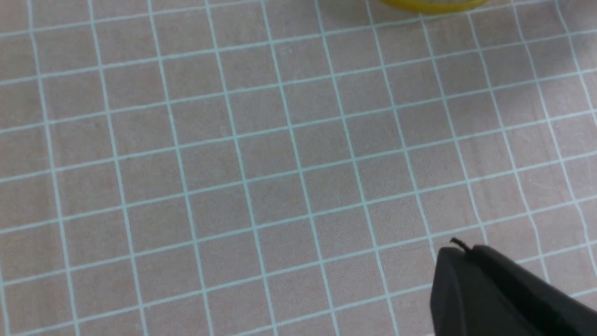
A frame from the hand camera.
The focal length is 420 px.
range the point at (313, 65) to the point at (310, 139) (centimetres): 6.9
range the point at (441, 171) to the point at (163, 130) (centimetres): 24.6
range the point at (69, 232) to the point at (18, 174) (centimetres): 6.1
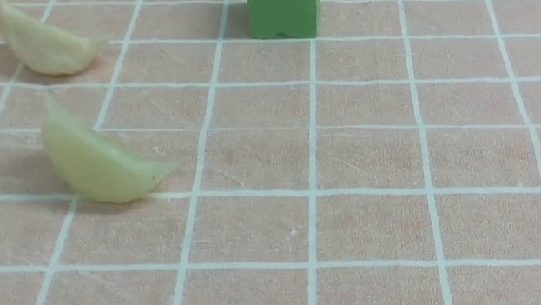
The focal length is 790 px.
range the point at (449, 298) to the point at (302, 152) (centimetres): 10.1
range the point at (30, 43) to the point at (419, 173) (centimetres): 19.9
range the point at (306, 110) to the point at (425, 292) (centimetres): 12.2
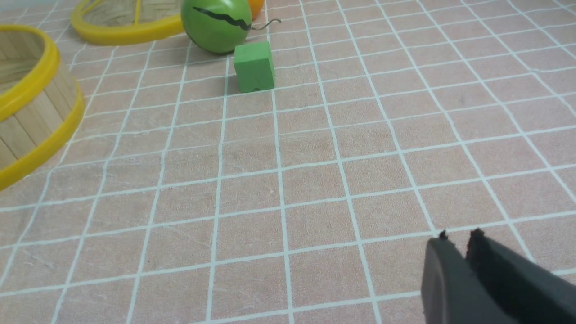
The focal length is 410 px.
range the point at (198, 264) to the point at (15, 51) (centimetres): 37.1
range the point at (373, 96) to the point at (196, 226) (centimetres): 20.4
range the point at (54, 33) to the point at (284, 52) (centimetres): 35.9
